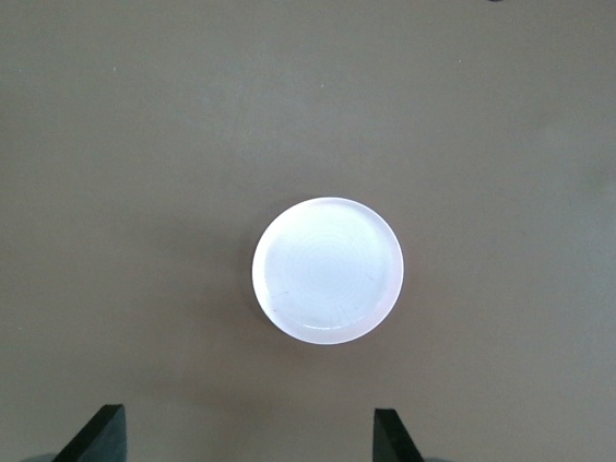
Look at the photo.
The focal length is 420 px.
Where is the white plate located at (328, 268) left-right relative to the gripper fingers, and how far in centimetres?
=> 7.3 cm right.
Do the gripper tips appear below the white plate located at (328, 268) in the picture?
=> Yes.
